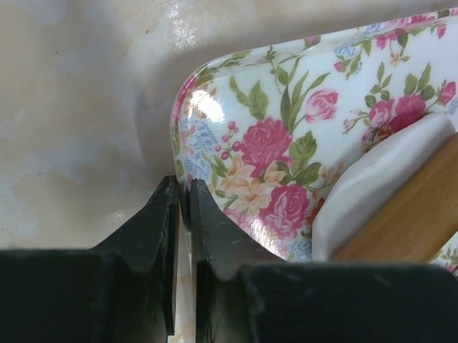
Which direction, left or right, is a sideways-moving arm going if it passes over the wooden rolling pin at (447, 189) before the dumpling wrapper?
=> Left
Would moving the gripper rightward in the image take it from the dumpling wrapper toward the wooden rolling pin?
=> Yes
